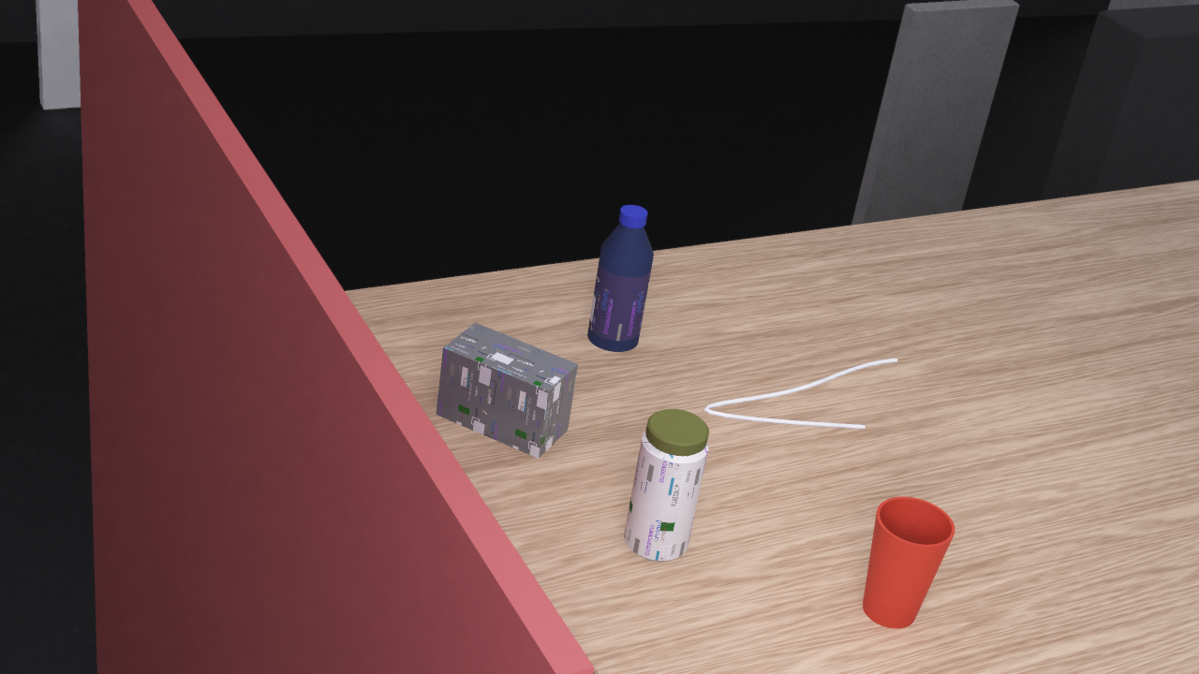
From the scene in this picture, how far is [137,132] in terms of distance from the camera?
147.6 cm

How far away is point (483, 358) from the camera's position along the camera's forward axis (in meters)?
1.71

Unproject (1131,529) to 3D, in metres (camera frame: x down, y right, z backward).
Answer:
(0.201, 0.555, -1.756)

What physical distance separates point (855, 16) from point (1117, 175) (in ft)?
8.38

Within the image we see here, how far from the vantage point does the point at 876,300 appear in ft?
6.87

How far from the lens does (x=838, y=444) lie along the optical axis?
5.957ft

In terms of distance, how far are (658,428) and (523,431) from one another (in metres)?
0.21

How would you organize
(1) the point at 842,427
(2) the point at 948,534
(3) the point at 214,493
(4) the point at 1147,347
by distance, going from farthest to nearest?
(4) the point at 1147,347
(1) the point at 842,427
(2) the point at 948,534
(3) the point at 214,493

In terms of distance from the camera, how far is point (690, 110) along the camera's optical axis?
181.93 inches

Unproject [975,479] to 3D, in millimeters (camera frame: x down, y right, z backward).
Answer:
(152, 401, -1794)

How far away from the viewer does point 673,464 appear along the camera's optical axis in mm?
1537

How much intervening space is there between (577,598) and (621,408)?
0.32 m

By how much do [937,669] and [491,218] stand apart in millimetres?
2544

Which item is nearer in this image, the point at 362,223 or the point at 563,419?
the point at 563,419

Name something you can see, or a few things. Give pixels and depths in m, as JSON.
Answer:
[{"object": "box", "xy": [506, 389], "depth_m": 1.699}, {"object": "cup", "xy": [903, 561], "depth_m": 1.518}]

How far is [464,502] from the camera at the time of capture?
92.0 cm

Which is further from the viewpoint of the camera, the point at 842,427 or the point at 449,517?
the point at 842,427

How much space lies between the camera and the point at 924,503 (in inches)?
61.47
